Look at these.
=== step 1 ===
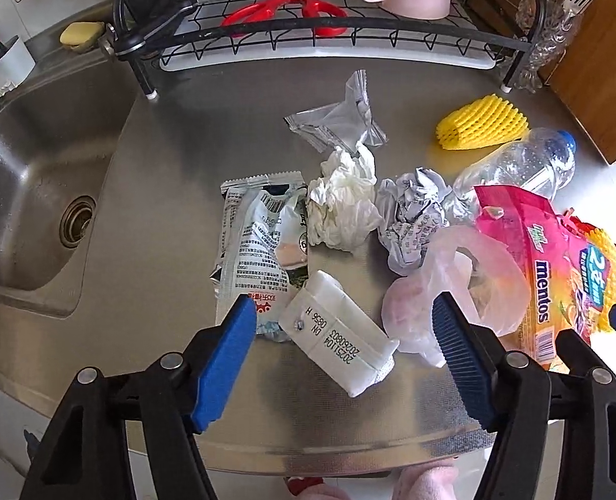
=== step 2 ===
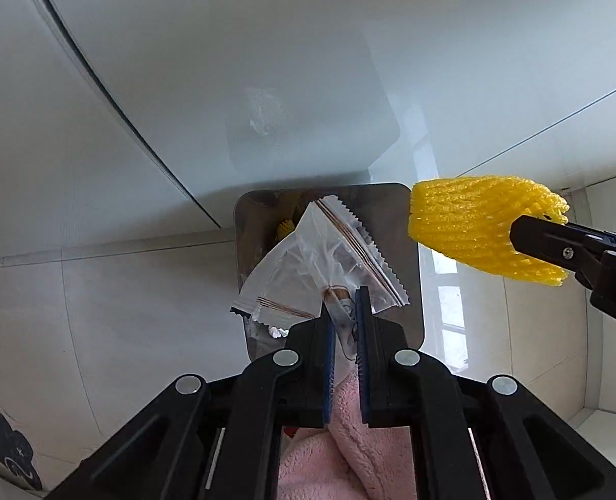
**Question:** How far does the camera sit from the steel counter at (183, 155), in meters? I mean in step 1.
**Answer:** 0.255

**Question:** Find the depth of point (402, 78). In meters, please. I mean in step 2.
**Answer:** 0.154

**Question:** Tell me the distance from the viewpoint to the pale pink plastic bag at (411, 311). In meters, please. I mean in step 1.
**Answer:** 0.159

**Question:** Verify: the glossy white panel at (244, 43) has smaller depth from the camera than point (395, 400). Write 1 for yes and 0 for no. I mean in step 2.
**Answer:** 0

